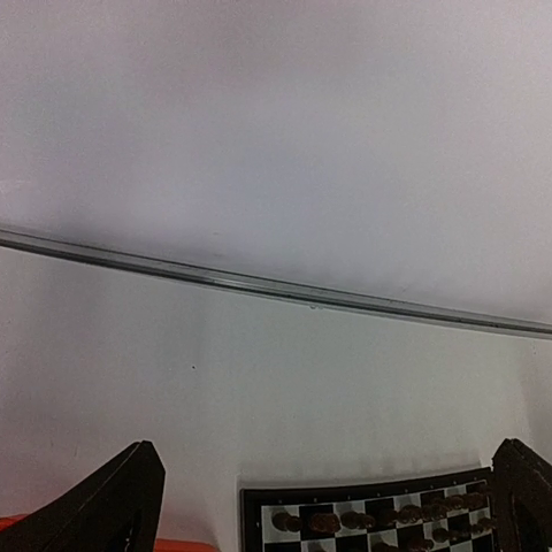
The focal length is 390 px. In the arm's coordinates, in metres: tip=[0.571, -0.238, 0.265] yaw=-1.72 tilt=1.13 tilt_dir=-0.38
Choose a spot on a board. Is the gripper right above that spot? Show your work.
Board: at (261, 505)
Where the gripper would land: (190, 494)
Offset right in the picture ≈ 0.056 m
Offset up in the picture ≈ -0.004 m
Picture right, in the arm's axes = (cos(yaw), sin(yaw)) = (cos(-1.72), sin(-1.72)) = (-0.149, -0.989)
Picture up, in the arm's axes = (-sin(yaw), cos(yaw)) = (0.989, -0.149)
Move = offset right × picture right + offset up × picture up = 0.056 × (-0.149, -0.989) + (-0.004) × (0.989, -0.149) = (-0.012, -0.055) m
New position = tip + move = (0.571, -0.238) + (-0.012, -0.055) = (0.559, -0.293) m
Length of the move = √((-0.012)² + (-0.055)²) = 0.056 m
Lined up (within 0.02 m)? 0.056 ≥ 0.02, so no
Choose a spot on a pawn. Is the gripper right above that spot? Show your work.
Pawn: at (284, 522)
Where the gripper would land: (190, 494)
Offset right in the picture ≈ 0.076 m
Offset up in the picture ≈ -0.018 m
Picture right, in the arm's axes = (cos(yaw), sin(yaw)) = (cos(-1.72), sin(-1.72)) = (-0.149, -0.989)
Picture up, in the arm's axes = (-sin(yaw), cos(yaw)) = (0.989, -0.149)
Move = offset right × picture right + offset up × picture up = 0.076 × (-0.149, -0.989) + (-0.018) × (0.989, -0.149) = (-0.029, -0.072) m
New position = tip + move = (0.571, -0.238) + (-0.029, -0.072) = (0.542, -0.310) m
Length of the move = √((-0.029)² + (-0.072)²) = 0.078 m
Lined up (within 0.02 m)? 0.078 ≥ 0.02, so no
